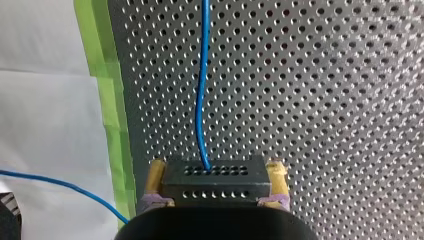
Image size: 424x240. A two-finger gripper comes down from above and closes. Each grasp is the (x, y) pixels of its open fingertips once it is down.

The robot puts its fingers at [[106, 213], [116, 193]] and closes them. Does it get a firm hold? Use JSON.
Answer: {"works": true}

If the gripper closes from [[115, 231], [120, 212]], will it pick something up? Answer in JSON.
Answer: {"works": false, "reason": "finger_hits_object"}

